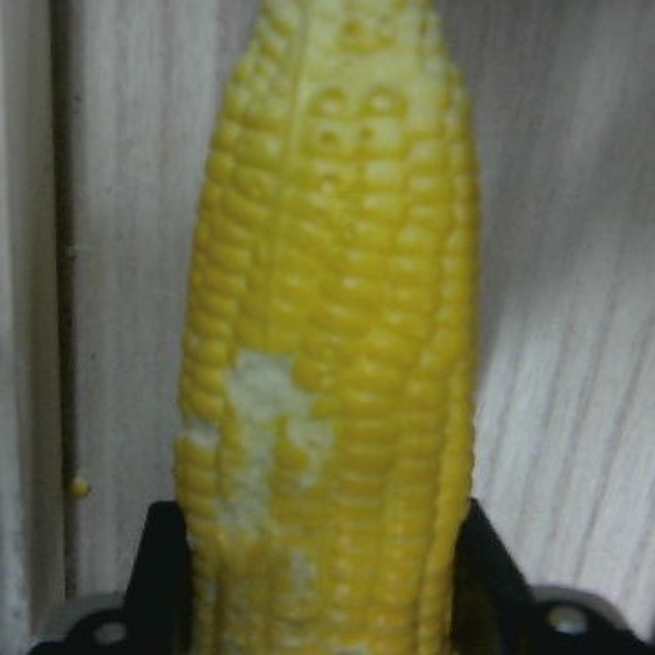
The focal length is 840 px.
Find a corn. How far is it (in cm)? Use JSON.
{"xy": [327, 374], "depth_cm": 11.8}
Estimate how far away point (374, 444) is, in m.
0.12
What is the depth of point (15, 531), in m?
0.14
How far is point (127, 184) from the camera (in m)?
0.18
